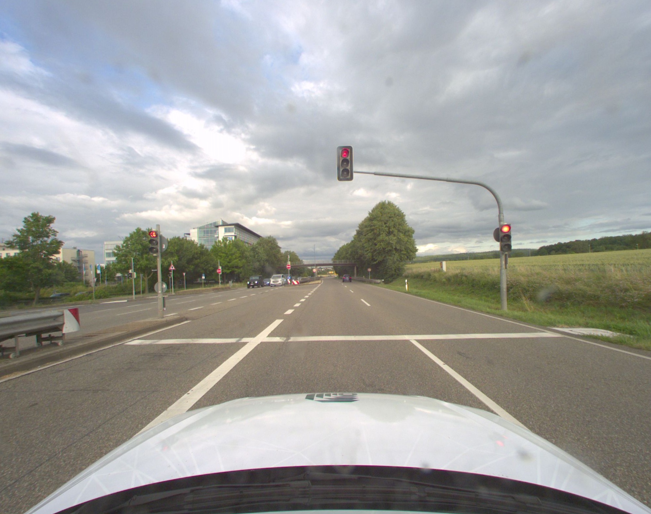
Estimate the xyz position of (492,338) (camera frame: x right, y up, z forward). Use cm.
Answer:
(379, -184, 707)

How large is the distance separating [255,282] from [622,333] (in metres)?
47.0

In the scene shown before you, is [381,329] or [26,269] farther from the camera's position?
[26,269]

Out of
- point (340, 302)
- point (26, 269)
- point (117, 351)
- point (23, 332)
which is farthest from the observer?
point (26, 269)

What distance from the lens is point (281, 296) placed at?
75.6 ft

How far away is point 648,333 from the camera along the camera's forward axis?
279 inches

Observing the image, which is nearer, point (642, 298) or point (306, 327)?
point (306, 327)

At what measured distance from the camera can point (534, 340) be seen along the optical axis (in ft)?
22.2

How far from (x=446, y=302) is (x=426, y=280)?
753 inches

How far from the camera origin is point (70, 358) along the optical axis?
6.08m

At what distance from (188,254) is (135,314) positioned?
4663cm

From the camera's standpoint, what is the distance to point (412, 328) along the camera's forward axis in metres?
8.63

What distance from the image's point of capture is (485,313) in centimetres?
1155

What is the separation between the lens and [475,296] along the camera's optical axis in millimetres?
20218

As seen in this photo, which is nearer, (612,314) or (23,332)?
(23,332)

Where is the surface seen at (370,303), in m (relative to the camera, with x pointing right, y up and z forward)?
(2.35, -2.41, 16.39)

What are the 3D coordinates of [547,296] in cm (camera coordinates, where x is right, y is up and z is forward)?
(1024, -181, 1449)

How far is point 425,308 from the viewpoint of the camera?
13485 mm

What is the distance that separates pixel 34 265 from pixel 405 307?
5135 centimetres

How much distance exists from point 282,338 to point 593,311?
37.5 feet

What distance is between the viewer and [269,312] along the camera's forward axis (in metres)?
13.3

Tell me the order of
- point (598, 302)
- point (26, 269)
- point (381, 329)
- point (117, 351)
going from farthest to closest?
1. point (26, 269)
2. point (598, 302)
3. point (381, 329)
4. point (117, 351)

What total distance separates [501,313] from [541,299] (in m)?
5.28
